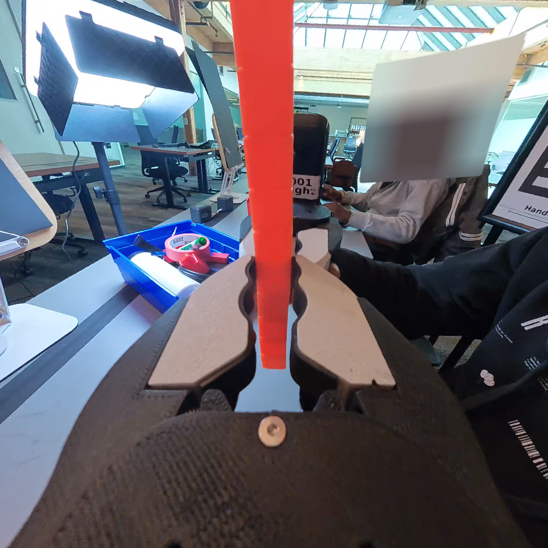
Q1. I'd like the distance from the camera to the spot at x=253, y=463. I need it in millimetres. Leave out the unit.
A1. 45

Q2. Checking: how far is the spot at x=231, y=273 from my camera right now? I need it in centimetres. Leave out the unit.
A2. 10.8

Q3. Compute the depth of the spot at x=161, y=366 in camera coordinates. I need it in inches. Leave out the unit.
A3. 2.6

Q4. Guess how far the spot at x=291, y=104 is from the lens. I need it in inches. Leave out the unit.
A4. 3.3

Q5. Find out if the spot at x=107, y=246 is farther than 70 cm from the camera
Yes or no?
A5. no

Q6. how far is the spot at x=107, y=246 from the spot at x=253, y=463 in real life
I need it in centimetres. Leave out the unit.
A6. 56.3

